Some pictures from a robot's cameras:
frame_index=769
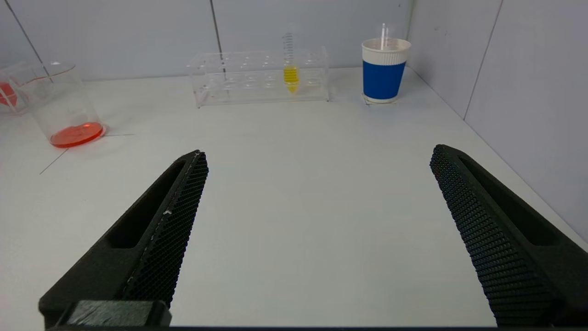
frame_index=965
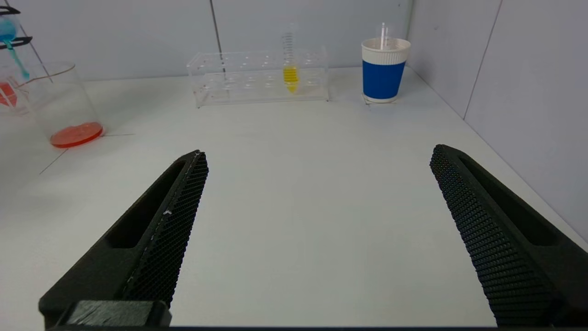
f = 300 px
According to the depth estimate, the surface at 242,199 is 0.33 metres from the camera.
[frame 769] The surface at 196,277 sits 0.25 metres from the camera.
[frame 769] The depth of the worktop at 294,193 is 0.34 metres.
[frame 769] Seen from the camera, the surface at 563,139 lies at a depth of 0.29 metres.
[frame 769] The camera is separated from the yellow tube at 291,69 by 0.51 metres.
